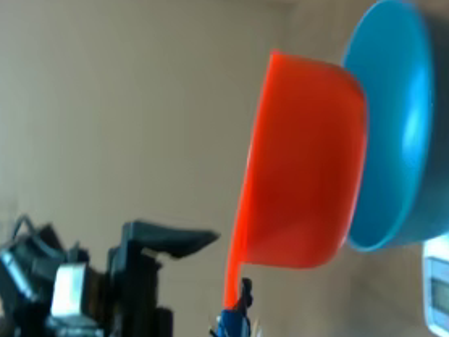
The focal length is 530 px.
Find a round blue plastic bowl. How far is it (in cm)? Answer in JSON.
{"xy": [428, 70], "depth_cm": 27.5}
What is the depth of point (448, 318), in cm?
39.6
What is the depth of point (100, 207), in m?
1.08
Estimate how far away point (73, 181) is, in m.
1.07
